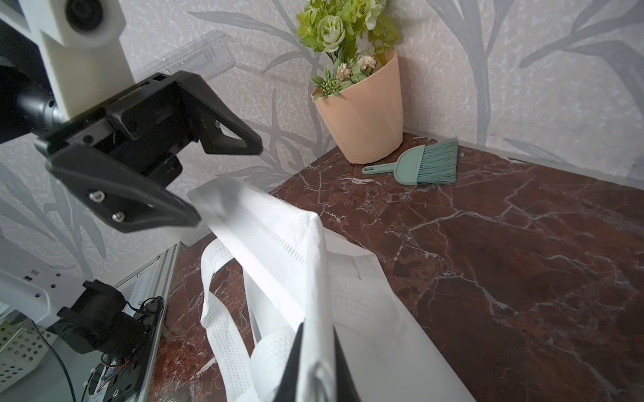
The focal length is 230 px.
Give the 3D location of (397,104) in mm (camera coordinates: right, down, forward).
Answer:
(183, -203, 499)

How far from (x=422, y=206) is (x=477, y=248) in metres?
0.108

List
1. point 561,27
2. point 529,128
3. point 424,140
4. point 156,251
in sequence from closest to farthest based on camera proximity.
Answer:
point 561,27
point 529,128
point 424,140
point 156,251

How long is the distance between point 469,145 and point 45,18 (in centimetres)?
57.0

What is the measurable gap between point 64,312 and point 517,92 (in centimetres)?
79.0

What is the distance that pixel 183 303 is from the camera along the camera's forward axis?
49.1cm

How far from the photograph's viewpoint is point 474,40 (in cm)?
37.9

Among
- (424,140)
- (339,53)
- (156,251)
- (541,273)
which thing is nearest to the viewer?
(541,273)

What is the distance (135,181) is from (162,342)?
440mm

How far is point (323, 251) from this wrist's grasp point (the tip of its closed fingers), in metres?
0.032

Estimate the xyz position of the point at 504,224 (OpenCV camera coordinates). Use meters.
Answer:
(0.259, 0.028, 0.308)

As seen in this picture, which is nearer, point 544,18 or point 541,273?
point 541,273

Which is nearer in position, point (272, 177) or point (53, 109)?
point (53, 109)

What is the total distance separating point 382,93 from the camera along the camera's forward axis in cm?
45.8

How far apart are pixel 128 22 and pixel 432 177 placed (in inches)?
28.33

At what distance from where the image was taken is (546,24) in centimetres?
29.6

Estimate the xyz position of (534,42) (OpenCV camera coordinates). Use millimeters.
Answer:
(307, -208, 315)

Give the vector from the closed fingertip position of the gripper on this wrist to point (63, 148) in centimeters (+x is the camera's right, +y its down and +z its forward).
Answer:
(-14.8, -8.0, 3.8)

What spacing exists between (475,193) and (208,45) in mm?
665

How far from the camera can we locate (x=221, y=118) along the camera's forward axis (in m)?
0.184

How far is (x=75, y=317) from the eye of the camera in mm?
363

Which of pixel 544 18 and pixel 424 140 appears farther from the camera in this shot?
pixel 424 140

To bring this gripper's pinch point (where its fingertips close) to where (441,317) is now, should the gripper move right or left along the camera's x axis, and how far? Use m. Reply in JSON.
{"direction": "right", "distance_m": 0.147}

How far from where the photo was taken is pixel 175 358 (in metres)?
0.392

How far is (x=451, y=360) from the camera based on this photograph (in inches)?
9.14

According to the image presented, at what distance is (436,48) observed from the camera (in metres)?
0.444

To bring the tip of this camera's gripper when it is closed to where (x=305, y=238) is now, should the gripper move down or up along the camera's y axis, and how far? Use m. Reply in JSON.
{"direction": "up", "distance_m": 0.033}
